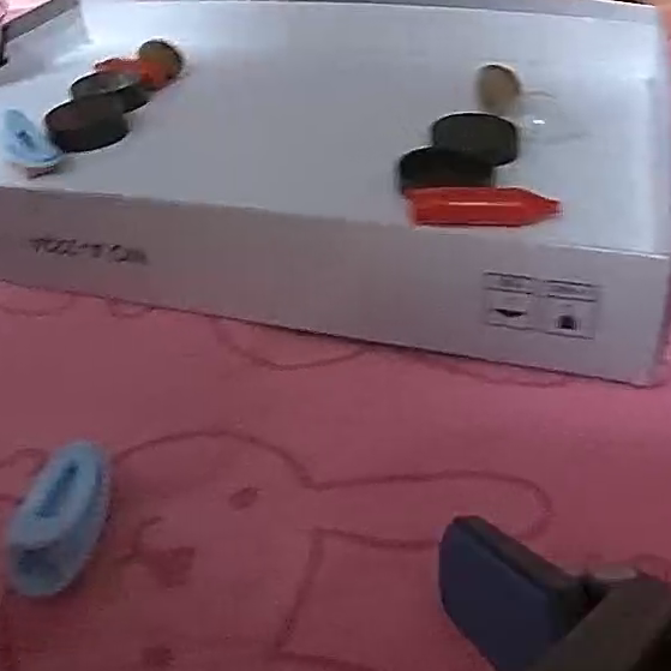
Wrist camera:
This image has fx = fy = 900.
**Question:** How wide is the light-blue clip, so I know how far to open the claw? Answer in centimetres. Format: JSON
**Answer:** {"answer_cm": 1.8}

